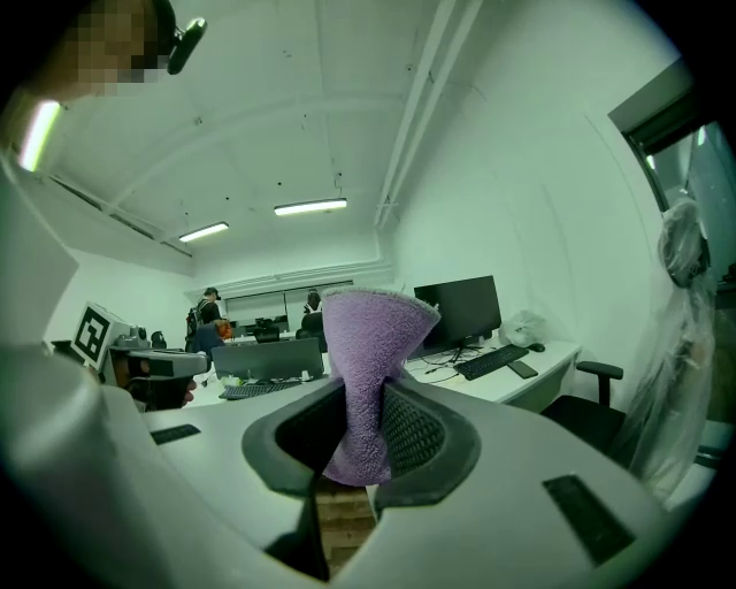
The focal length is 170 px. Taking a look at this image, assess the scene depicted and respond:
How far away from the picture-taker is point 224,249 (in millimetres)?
3632

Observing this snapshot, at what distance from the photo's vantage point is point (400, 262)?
3712mm

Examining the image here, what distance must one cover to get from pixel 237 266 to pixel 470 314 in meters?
4.655

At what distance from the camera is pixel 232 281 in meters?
3.546

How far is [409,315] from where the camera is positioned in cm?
9.9

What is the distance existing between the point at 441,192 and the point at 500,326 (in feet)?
5.394

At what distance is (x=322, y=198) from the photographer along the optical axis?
10.385ft

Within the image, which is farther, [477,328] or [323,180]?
[323,180]

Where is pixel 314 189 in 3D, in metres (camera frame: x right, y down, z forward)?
(-0.927, -1.903, 2.880)

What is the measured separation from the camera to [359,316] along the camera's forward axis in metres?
0.098

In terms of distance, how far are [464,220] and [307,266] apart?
319.7 cm

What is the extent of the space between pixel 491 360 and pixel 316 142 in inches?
119.86

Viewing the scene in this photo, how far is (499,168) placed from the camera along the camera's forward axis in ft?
3.142

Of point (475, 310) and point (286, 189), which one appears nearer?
point (475, 310)

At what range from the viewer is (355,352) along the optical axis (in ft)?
0.302

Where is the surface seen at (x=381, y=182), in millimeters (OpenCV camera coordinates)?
(304, -2020, 2883)

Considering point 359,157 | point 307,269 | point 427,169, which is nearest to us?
point 427,169
